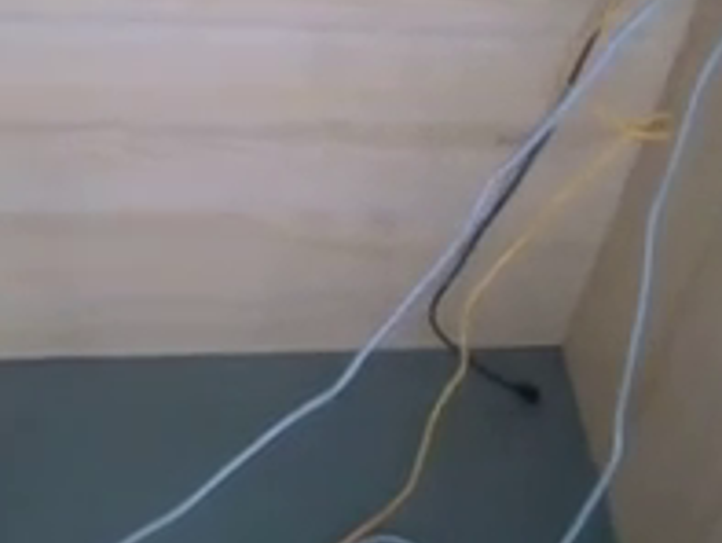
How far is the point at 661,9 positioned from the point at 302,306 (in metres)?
0.46

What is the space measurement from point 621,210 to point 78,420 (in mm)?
560

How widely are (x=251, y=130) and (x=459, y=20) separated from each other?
20.2 cm

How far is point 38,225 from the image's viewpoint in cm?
112.2

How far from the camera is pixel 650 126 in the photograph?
1127 millimetres

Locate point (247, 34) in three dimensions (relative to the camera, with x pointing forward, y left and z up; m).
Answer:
(0.995, 0.092, 0.189)

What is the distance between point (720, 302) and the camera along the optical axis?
1021mm

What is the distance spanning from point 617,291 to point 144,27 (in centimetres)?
51.8

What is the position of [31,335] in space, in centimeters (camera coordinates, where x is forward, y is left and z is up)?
(123.6, 33.0, -6.6)

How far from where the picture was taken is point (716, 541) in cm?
104.2

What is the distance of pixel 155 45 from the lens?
3.242ft

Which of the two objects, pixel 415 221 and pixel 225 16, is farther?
pixel 415 221

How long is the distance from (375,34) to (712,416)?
413 mm

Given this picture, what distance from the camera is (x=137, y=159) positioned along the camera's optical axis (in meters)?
1.08

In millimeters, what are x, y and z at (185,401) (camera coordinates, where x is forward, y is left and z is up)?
(1247, 176, -131)

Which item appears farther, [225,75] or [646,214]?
[646,214]

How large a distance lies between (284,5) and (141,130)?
0.566ft

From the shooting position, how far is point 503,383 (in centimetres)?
130.3

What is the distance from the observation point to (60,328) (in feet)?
4.04

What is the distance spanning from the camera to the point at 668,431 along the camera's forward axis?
44.00 inches
